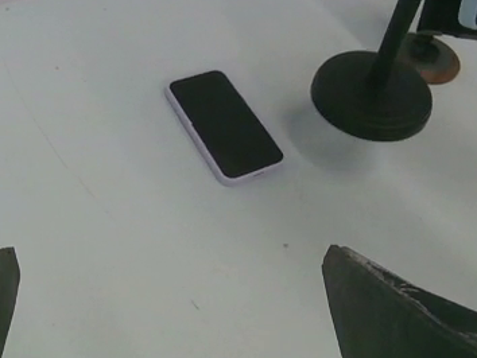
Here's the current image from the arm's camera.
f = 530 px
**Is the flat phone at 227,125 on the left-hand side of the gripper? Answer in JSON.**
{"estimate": false}

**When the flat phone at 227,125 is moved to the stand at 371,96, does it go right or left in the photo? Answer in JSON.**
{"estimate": "right"}

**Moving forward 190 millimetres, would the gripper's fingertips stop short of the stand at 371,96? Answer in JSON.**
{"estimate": true}

